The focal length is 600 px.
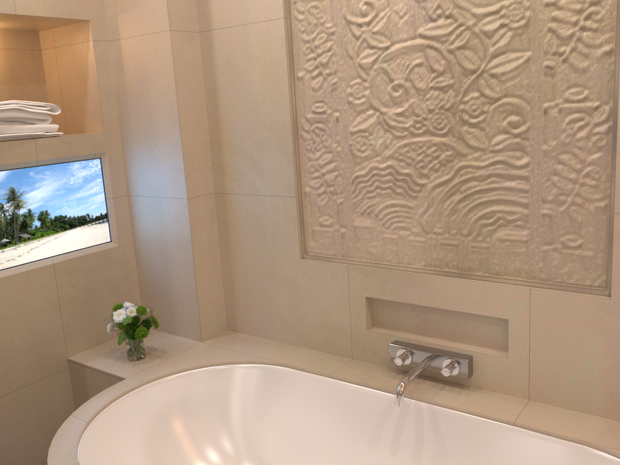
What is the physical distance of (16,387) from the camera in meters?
2.25

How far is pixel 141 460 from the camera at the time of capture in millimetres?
2074

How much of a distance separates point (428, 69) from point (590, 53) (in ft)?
1.53

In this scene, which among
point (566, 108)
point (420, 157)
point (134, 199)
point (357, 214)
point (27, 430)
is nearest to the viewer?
point (566, 108)

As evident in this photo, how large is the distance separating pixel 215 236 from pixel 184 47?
76 cm

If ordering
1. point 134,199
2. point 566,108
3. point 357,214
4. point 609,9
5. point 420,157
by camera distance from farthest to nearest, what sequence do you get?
point 134,199 → point 357,214 → point 420,157 → point 566,108 → point 609,9

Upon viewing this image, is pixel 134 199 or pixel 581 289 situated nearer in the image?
pixel 581 289

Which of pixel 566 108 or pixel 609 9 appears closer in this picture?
pixel 609 9

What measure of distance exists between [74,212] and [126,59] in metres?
0.65

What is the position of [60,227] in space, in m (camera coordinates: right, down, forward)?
(-0.98, -0.02, 2.36)

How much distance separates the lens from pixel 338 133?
210cm

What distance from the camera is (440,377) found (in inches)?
80.2

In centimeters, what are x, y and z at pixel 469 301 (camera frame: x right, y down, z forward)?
(51, 22, 192)

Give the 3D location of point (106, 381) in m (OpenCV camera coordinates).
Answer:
(-0.77, 0.56, 2.27)

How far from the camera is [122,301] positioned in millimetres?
2606

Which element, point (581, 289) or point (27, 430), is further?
point (27, 430)

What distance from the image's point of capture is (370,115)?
2013 millimetres

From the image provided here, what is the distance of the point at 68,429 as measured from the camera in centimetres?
186

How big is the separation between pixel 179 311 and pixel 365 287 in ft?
2.81

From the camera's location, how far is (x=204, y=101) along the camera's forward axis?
2.40m

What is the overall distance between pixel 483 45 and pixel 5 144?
5.45 feet

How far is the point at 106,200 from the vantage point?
2.52m

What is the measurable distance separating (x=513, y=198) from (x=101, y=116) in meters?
1.65
